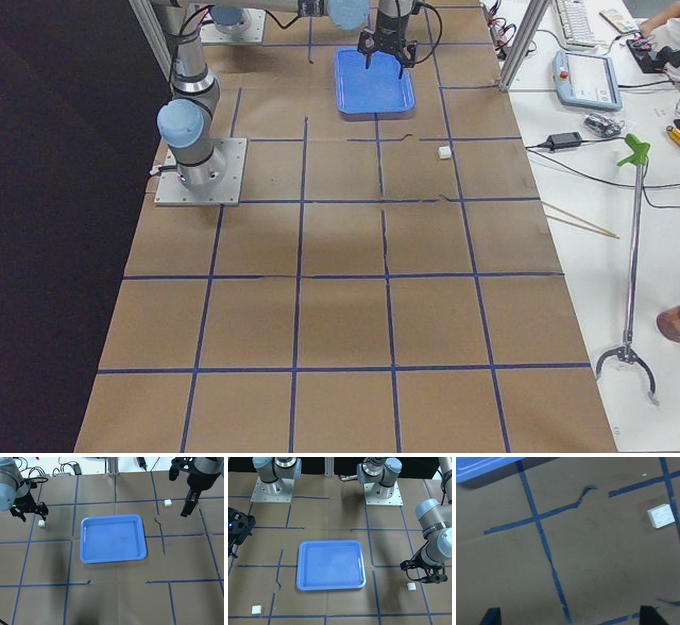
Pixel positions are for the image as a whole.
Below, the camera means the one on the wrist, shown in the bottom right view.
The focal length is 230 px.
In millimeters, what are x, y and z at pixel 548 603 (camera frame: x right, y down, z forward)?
(-37, 119, 444)

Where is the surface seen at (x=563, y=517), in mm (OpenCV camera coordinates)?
(-8, -43, 411)

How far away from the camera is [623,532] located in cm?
42.0

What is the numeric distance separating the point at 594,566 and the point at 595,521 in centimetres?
8.5

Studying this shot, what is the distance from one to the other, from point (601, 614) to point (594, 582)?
0.07m

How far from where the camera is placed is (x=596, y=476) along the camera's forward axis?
0.40 metres

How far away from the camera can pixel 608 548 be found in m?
0.42

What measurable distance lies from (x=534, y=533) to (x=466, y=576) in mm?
156

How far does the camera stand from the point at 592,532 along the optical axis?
41.8 cm

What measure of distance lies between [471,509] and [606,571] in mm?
274

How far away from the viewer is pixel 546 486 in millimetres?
399

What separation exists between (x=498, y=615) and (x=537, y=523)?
28.3cm

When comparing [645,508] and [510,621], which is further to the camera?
[510,621]

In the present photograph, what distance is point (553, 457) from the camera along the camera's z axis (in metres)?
0.39

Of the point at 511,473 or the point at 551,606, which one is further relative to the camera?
the point at 551,606

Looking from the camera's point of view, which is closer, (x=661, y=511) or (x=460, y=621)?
(x=661, y=511)

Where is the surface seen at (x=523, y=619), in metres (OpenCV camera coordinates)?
(-0.086, 0.153, 0.449)

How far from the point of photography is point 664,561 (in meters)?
0.43

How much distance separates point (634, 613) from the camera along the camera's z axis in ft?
1.49

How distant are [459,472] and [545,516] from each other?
16.5 cm

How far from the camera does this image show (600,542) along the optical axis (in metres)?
0.42
